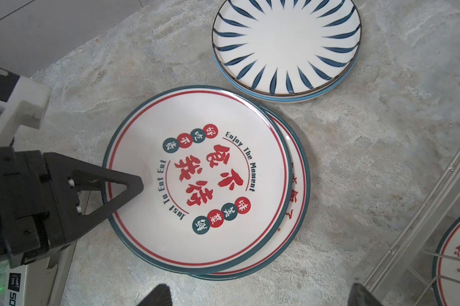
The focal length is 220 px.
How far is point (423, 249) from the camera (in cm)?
23.8
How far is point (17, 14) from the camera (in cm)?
34.0
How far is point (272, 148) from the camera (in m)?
0.255
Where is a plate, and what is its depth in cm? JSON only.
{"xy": [202, 145], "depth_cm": 26.8}
